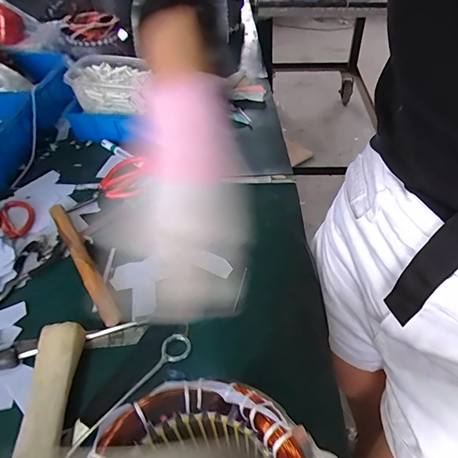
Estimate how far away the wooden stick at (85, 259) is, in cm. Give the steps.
Endpoints: (55, 205), (115, 326)
Actual size ≈ 18.6 cm
Size in pixels = sqrt((115 - 55)^2 + (326 - 205)^2) = 135 px
Focal length ≈ 390 px
Distance = focal length * actual size / size in pixels = 390 * 18.6 / 135 = 53.7 cm
